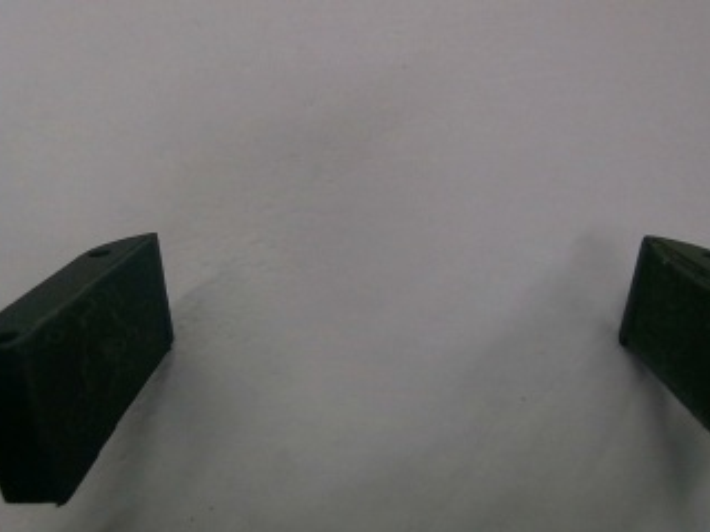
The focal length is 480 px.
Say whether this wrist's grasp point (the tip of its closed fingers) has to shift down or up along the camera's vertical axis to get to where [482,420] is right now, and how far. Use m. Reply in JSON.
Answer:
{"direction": "down", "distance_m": 0.028}

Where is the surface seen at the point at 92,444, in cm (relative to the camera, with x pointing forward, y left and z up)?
(6.8, 3.7, -2.5)

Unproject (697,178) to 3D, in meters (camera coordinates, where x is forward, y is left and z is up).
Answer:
(0.116, -0.085, 0.022)

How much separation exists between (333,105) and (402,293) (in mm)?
55

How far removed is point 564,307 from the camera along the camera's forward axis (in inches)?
4.03

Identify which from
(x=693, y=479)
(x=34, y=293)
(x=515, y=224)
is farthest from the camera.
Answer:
(x=515, y=224)

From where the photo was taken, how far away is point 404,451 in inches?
3.57

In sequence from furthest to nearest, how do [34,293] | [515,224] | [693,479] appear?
[515,224] → [693,479] → [34,293]

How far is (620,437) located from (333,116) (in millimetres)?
97

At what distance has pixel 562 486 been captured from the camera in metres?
0.088

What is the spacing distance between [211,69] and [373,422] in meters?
0.101

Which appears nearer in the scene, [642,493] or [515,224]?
[642,493]

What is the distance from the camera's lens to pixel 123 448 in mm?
92

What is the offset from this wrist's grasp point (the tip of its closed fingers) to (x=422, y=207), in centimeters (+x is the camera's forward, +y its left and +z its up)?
(0.2, -0.3, 1.6)

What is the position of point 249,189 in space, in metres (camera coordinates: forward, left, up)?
(0.115, 0.025, 0.018)

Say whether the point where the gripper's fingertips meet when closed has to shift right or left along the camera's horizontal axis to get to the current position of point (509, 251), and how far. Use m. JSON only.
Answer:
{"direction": "right", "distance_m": 0.022}

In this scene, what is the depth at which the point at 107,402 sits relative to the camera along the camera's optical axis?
0.071 meters

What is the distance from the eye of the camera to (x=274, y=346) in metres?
0.100

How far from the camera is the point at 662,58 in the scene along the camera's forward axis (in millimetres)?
132

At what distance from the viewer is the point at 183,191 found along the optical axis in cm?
11.5

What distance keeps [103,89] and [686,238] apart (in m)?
0.150

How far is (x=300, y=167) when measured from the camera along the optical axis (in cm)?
11.8

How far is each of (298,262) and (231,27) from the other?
0.077 metres

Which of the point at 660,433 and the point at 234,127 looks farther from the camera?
the point at 234,127

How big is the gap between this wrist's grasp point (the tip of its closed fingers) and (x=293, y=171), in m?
0.037

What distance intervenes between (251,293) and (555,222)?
0.071 metres

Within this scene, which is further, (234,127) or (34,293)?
(234,127)
